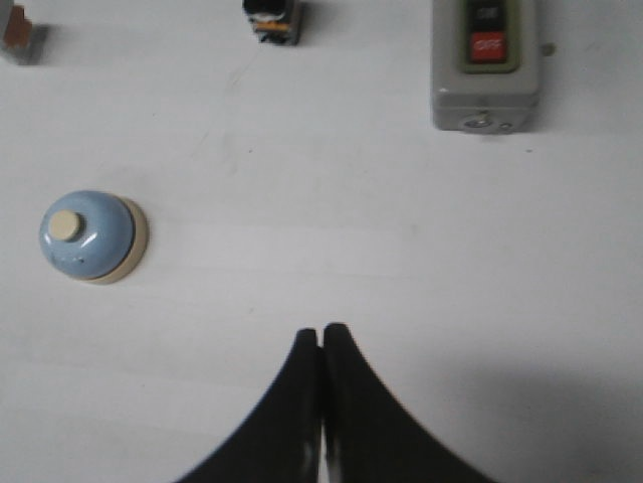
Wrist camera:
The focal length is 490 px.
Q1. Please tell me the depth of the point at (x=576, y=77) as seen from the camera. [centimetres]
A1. 32.4 cm

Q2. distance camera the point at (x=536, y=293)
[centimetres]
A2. 29.4 cm

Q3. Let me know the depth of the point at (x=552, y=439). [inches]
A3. 10.8 in

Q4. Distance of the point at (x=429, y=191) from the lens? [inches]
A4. 12.6 in

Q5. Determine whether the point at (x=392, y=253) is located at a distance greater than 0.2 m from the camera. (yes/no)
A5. yes

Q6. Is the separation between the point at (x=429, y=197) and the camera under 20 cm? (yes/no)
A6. no

